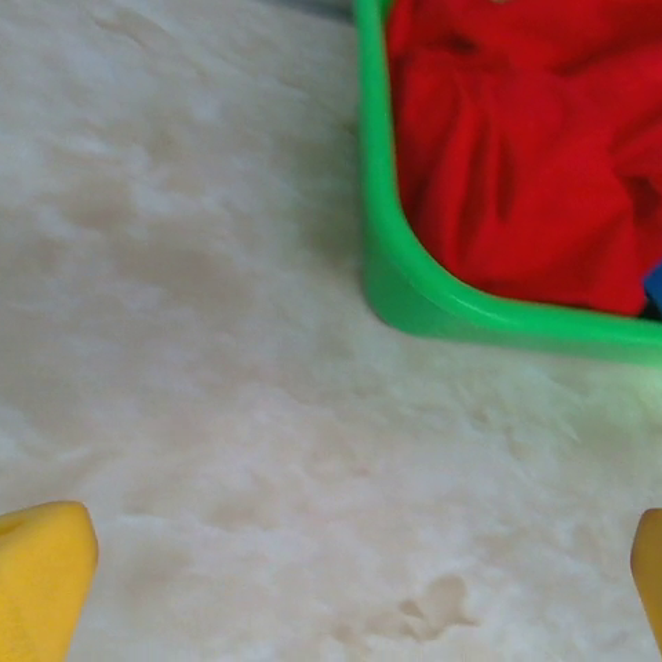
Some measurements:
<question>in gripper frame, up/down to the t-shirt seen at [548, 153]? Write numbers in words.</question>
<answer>Three centimetres up.</answer>
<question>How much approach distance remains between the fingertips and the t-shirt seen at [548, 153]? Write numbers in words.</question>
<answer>Twenty-two centimetres.</answer>
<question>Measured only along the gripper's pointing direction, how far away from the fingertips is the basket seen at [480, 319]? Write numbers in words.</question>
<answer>Fifteen centimetres.</answer>
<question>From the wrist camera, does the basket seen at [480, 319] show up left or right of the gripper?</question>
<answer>Right.</answer>
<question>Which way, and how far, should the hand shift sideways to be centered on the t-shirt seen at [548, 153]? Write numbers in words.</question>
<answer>Nine centimetres right.</answer>
